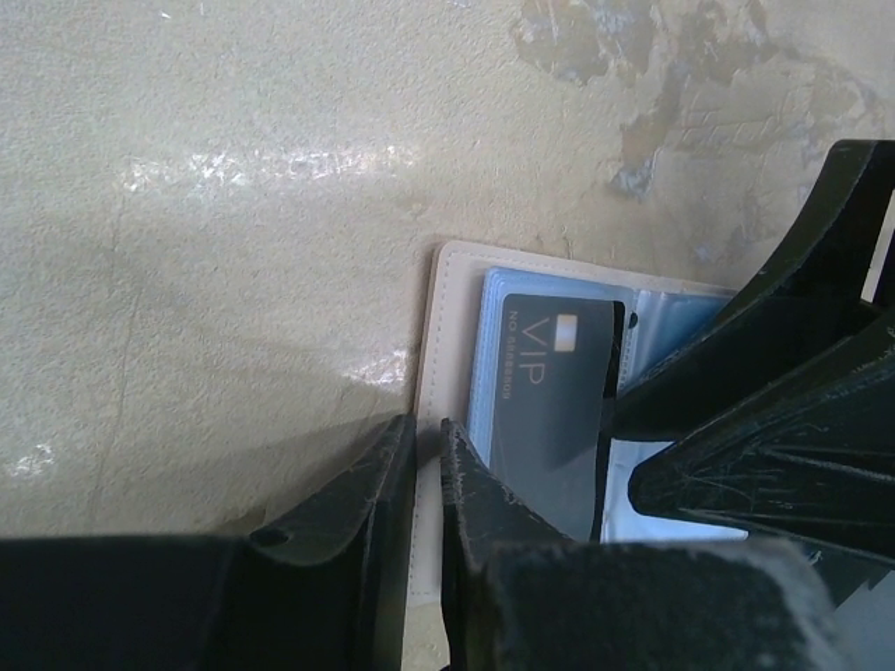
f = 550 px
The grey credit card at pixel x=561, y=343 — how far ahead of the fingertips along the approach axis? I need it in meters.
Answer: About 0.031 meters.
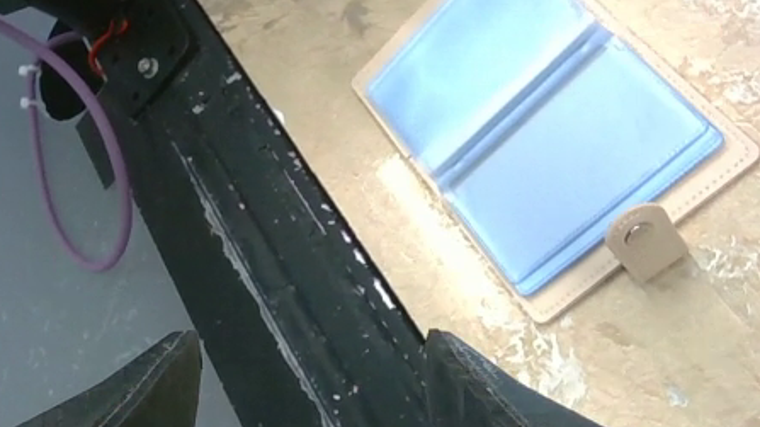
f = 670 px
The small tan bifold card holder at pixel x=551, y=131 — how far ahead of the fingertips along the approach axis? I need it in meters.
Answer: About 0.142 meters.
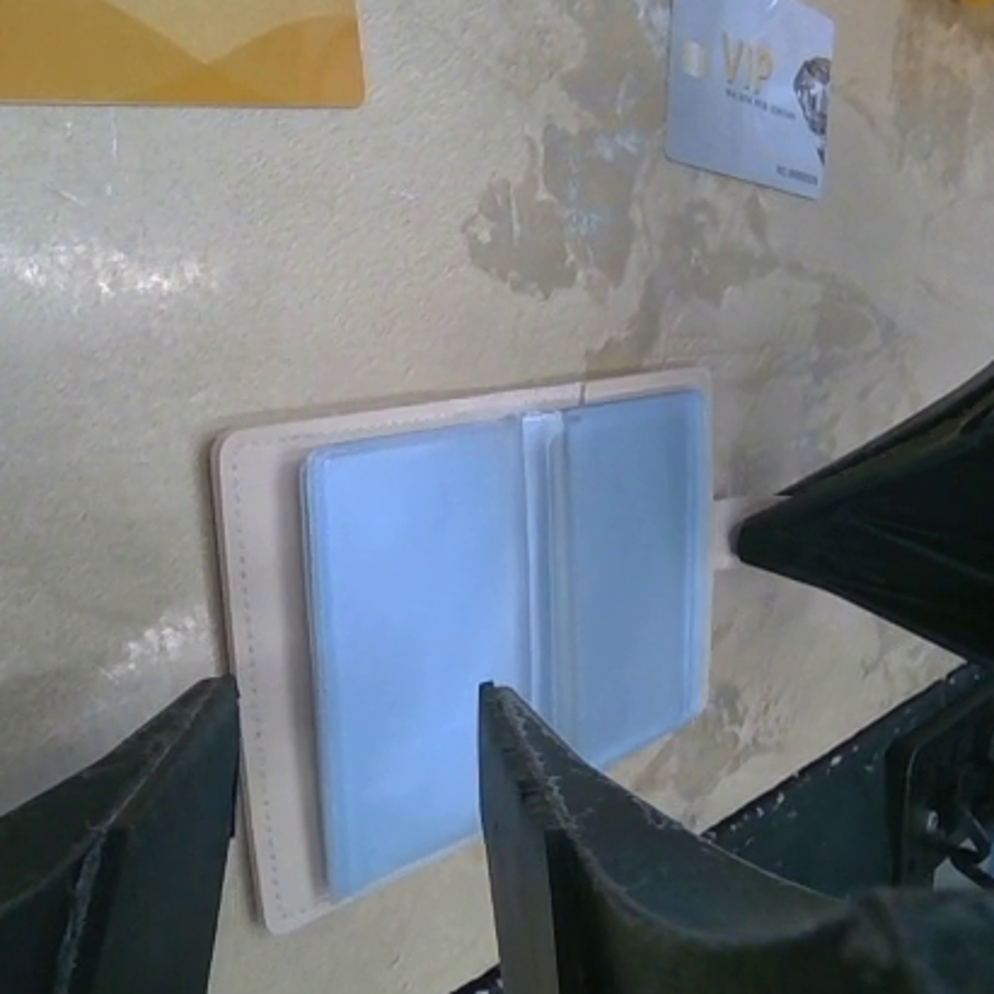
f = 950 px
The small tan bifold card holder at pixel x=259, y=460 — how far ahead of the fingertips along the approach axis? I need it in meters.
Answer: About 0.050 meters.
